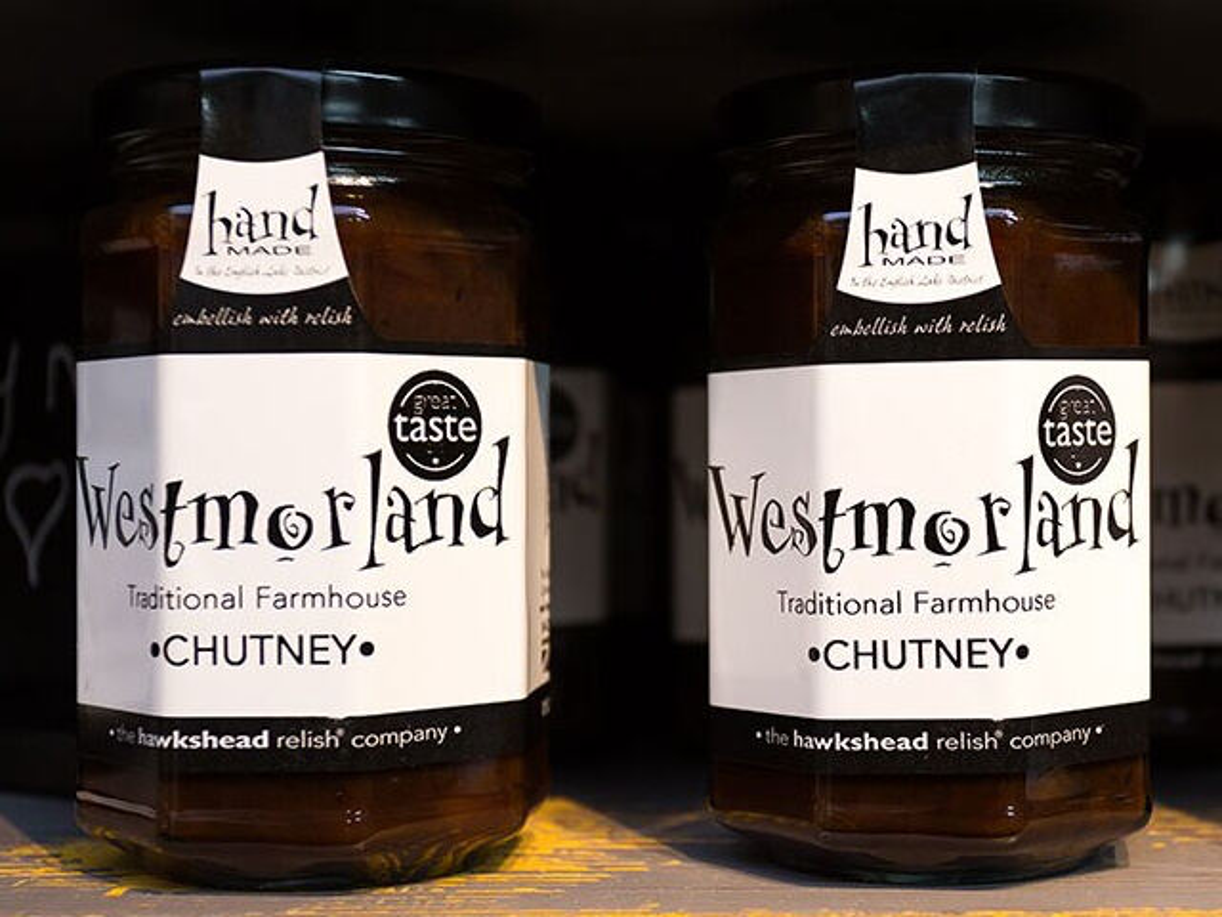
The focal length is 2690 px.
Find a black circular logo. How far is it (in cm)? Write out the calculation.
Pixel: (1077, 430)
Opposite edges: (1077, 377), (1077, 482)
Size in the image = 482 − 377 = 105 px
True size ≈ 1.5 cm
Distance from the camera = focal length × true size / size in the image = 2690 × 1.5 / 105 = 38.4 cm
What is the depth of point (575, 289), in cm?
49.1
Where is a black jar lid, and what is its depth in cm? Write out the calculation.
Pixel: (338, 104)
Opposite edges: (94, 96), (537, 111)
Size in the image = √((537 − 94)² + (111 − 96)²) = 443 px
True size ≈ 6.5 cm
Distance from the camera = focal length × true size / size in the image = 2690 × 6.5 / 443 = 39.5 cm
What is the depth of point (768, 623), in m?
0.400
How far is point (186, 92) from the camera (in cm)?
39.0
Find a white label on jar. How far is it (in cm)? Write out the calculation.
Pixel: (310, 533)
Opposite edges: (81, 537), (543, 530)
Size in the image = √((543 − 81)² + (537 − 530)²) = 462 px
True size ≈ 6.7 cm
Distance from the camera = focal length × true size / size in the image = 2690 × 6.7 / 462 = 39.0 cm
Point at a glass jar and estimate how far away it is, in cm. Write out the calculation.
Pixel: (312, 474)
Opposite edges: (312, 73), (312, 881)
Size in the image = 881 − 73 = 808 px
True size ≈ 11.7 cm
Distance from the camera = focal length × true size / size in the image = 2690 × 11.7 / 808 = 39.0 cm
